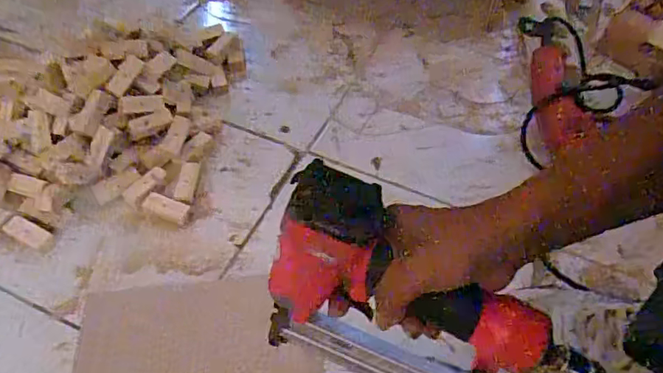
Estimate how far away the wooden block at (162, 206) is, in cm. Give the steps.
Edge pixels: (142, 200), (189, 218)
True size ~ 5.7 cm
Size in the image = sqrt((189 - 142)**2 + (218 - 200)**2) = 50 px
Focal length ~ 540 px
Distance = focal length * true size / size in the image = 540 * 5.7 / 50 = 61.6 cm
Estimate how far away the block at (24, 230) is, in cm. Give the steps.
Edge pixels: (5, 222), (49, 244)
True size ~ 5.3 cm
Size in the image = sqrt((49 - 5)**2 + (244 - 222)**2) = 49 px
Distance = focal length * true size / size in the image = 540 * 5.3 / 49 = 58.4 cm
